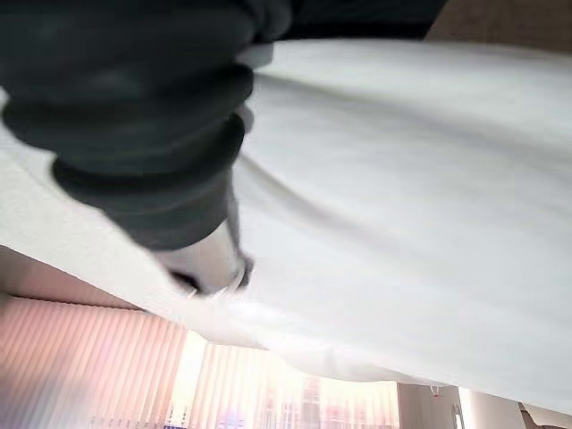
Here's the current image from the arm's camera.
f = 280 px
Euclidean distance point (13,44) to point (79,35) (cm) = 2
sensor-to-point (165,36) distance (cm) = 10
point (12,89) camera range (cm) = 10
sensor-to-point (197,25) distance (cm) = 10
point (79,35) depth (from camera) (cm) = 9
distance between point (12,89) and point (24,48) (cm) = 2
